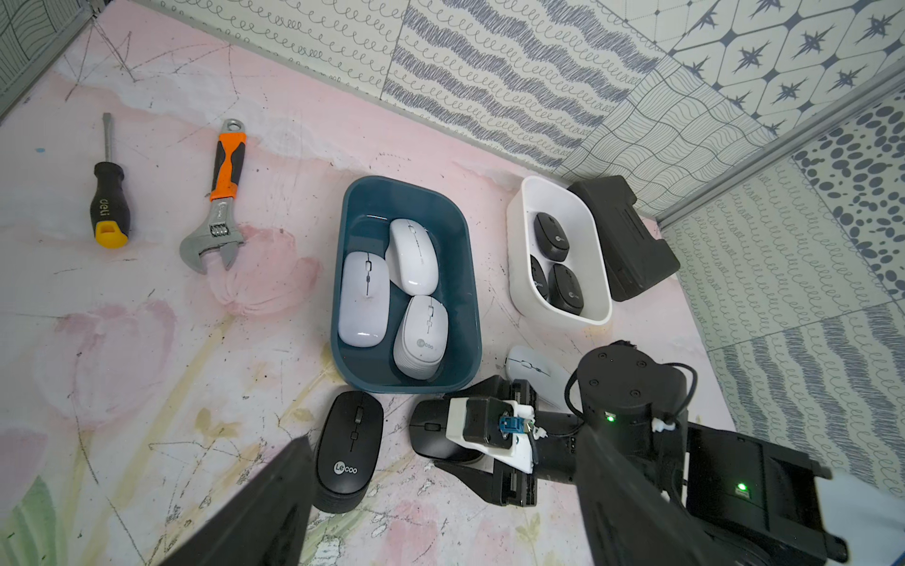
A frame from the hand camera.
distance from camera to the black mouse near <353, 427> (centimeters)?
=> 30.3 cm
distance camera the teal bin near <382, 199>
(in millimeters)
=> 422 mm
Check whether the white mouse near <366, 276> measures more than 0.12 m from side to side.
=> no
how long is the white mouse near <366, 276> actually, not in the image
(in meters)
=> 0.107 m
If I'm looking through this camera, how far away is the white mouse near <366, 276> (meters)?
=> 0.377 m
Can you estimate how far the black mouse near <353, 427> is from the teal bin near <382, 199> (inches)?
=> 10.2 in
